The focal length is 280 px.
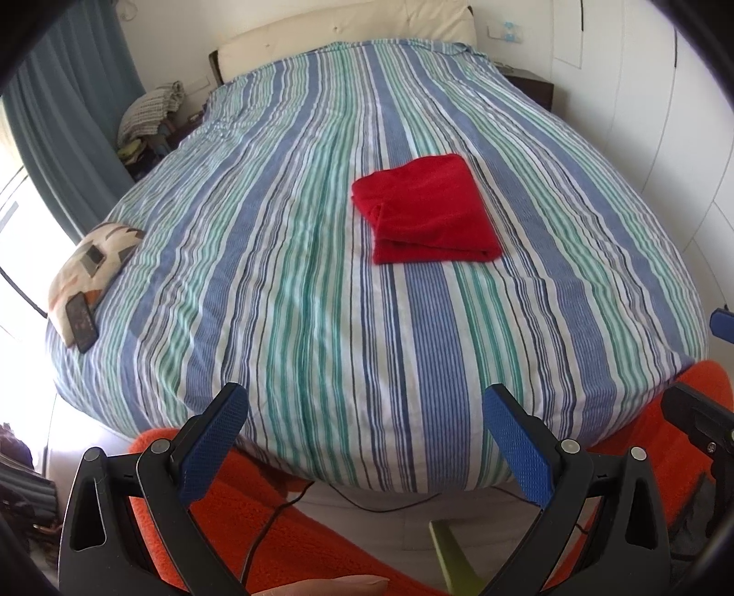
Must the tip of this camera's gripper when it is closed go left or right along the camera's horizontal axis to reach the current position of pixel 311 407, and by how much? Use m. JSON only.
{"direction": "left", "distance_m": 0.059}

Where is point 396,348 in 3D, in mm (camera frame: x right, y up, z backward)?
(38, -51, -318)

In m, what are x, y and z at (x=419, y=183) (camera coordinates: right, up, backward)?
(0.095, 0.201, -0.437)

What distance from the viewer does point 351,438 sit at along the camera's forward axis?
11.66 inches

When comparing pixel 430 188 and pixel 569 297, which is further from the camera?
pixel 430 188

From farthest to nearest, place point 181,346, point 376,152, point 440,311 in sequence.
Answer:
point 376,152 > point 181,346 > point 440,311

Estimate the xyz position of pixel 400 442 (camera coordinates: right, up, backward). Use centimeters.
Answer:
(4.2, -15.4, -28.6)

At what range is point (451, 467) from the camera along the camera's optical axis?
11.23 inches

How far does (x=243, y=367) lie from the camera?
33.8 centimetres

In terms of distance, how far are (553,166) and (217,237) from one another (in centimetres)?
71.8

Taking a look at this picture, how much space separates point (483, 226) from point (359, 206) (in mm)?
192

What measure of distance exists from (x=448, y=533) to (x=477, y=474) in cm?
31.1

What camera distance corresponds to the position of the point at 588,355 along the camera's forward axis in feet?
0.87

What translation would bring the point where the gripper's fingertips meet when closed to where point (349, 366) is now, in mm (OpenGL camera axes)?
(-15, -37, -187)

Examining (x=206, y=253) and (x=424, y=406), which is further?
(x=206, y=253)

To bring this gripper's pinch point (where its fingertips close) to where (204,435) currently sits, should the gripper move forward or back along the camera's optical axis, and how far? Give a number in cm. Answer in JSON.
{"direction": "back", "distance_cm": 5.8}

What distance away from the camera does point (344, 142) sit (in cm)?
63.8

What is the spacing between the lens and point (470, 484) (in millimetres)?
303

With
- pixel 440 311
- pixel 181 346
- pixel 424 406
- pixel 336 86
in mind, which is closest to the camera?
pixel 424 406

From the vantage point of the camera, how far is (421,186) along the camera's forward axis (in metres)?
0.43

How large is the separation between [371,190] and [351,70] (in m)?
1.17

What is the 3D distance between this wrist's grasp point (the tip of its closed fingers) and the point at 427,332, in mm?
203

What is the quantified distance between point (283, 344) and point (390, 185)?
30.4 cm

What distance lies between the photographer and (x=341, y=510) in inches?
22.75

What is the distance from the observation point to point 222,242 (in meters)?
0.48

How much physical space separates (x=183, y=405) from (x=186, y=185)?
705 mm

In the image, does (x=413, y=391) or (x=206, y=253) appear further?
(x=206, y=253)
